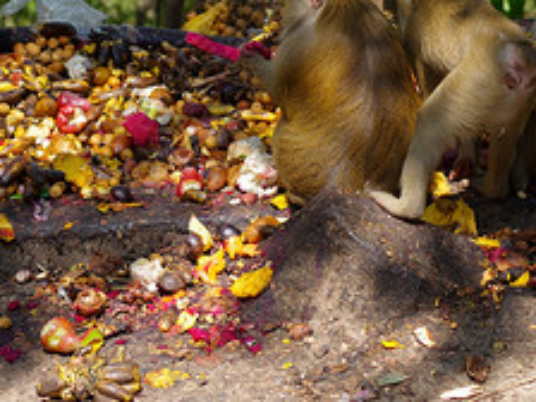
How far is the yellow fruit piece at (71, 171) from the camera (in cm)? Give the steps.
Opposite edges: (59, 154), (90, 186)
Actual size ≈ 20.7 cm
Apparent size = √((90 - 59)² + (186 - 154)²) = 45 px
Focal length ≈ 1140 px
Depth = focal length × actual size / apparent size = 1140 × 20.7 / 45 = 524.4 cm
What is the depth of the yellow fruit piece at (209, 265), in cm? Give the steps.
Opposite edges: (212, 253), (212, 284)
Actual size ≈ 13.0 cm
Apparent size = 284 - 253 = 31 px
Depth = focal length × actual size / apparent size = 1140 × 13.0 / 31 = 478.1 cm
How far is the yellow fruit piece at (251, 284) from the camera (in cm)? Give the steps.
Opposite edges: (229, 289), (273, 272)
Actual size ≈ 18.3 cm
Apparent size = √((273 - 229)² + (289 - 272)²) = 47 px
Depth = focal length × actual size / apparent size = 1140 × 18.3 / 47 = 443.9 cm
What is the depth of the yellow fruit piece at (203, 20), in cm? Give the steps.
Opposite edges: (186, 18), (227, 18)
Actual size ≈ 25.1 cm
Apparent size = 227 - 186 = 41 px
Depth = focal length × actual size / apparent size = 1140 × 25.1 / 41 = 697.9 cm
